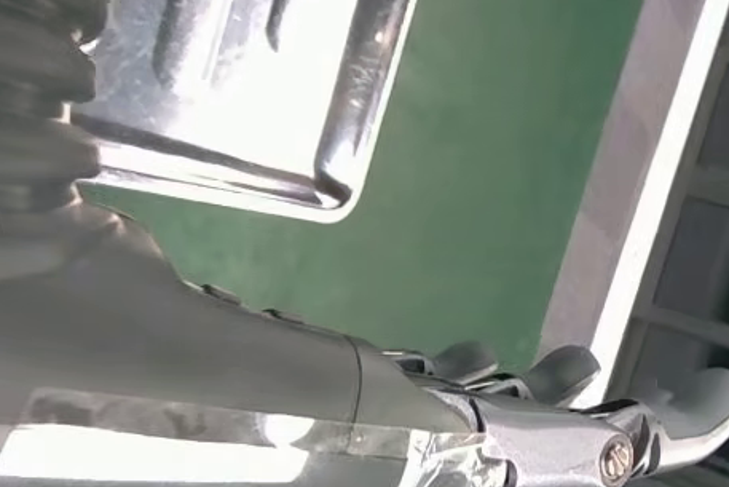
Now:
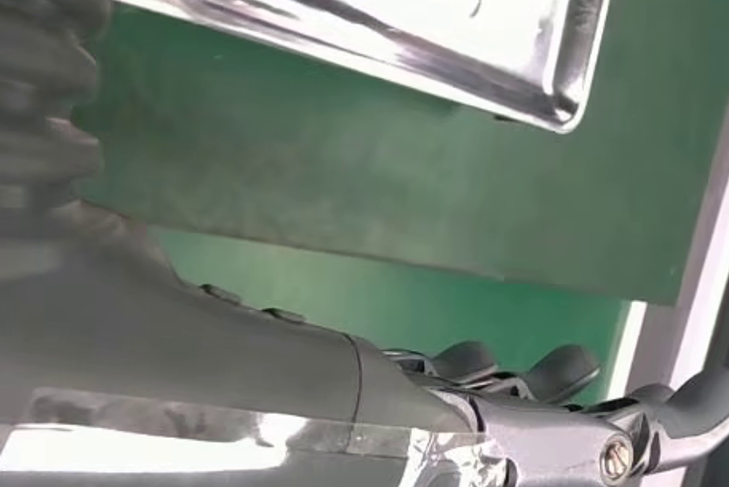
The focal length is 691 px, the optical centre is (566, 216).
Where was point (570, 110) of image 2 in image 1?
[338, 195]
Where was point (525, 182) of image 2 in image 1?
[331, 255]
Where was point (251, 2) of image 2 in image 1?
out of view
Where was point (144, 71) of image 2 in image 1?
out of view
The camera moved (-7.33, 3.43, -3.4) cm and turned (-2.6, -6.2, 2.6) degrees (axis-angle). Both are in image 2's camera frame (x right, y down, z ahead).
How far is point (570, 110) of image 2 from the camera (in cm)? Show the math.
Same point in image 1: (338, 195)
Lens distortion: small
Corrected for the turn = (338, 195) rotated by (2.6, 6.2, -2.6) degrees = (417, 173)
Disparity in x = 417 − 570 = -153 px
Pixels from centre = 417 − 566 = -149 px
Depth = (focal length × move right − pixels from centre × move ahead) / disparity = (691 × (-7.33) − (-149) × (-3.4)) / (-153) = (-5065.03 − 506.6) / (-153) = -5571.63 / (-153) = 36.4 cm
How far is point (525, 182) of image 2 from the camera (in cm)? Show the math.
Same point in image 1: (331, 255)
Lens distortion: small
Corrected for the turn = (331, 255) rotated by (2.6, 6.2, -2.6) degrees = (413, 232)
Disparity in x = 413 − 525 = -112 px
Pixels from centre = 413 − 566 = -153 px
Depth = (focal length × move right − pixels from centre × move ahead) / disparity = (691 × (-7.33) − (-153) × (-3.4)) / (-112) = (-5065.03 − 520.2) / (-112) = -5585.23 / (-112) = 49.9 cm
